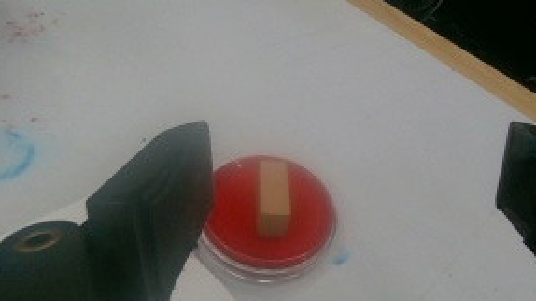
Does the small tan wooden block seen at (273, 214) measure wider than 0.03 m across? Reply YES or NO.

NO.

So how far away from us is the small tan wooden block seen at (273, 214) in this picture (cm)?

20.0 cm.

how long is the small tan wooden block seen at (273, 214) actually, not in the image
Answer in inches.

1.6 in.

